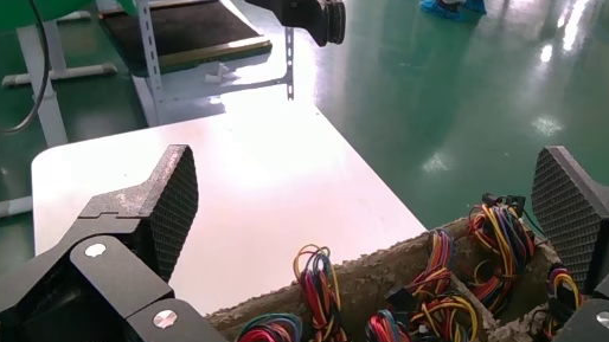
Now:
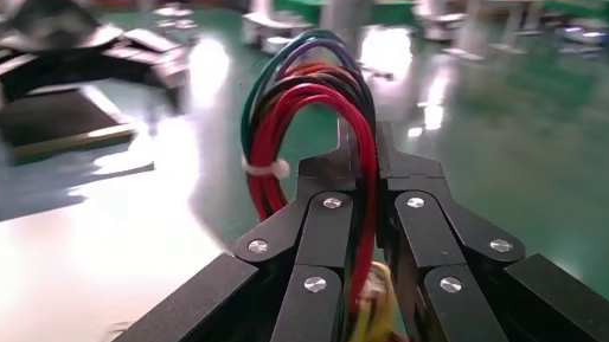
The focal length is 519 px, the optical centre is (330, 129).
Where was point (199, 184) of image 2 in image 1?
[327, 96]
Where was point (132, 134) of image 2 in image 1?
[268, 45]
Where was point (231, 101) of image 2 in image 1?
[361, 15]
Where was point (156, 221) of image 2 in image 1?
[303, 134]
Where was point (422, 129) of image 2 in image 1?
[557, 53]
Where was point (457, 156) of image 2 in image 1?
[602, 82]
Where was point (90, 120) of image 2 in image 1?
[231, 30]
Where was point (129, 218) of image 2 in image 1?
[277, 129]
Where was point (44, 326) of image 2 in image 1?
[207, 227]
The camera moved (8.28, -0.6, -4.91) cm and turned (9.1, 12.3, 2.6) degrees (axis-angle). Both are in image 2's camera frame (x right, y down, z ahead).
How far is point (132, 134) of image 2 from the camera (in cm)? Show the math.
Match in image 1: (268, 45)
Lens distortion: small
Corrected for the turn = (268, 45) rotated by (-9.1, -12.3, -2.6) degrees = (149, 132)
Disparity in x = 149 - 132 = 17 px
Pixels from centre = 149 - 330 = -181 px
Depth = (focal length · move right - pixels from centre · move ahead) / disparity = (519 · 8.28 - (-181) · (-4.91)) / 17 = (4297.32 - 888.71) / 17 = 3408.61 / 17 = 200.5 cm
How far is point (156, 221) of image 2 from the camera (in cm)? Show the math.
Match in image 1: (303, 134)
Lens distortion: small
Corrected for the turn = (303, 134) rotated by (-9.1, -12.3, -2.6) degrees = (189, 223)
Disparity in x = 189 - 156 = 33 px
Pixels from centre = 189 - 330 = -141 px
Depth = (focal length · move right - pixels from centre · move ahead) / disparity = (519 · 8.28 - (-141) · (-4.91)) / 33 = (4297.32 - 692.31) / 33 = 3605.01 / 33 = 109.2 cm
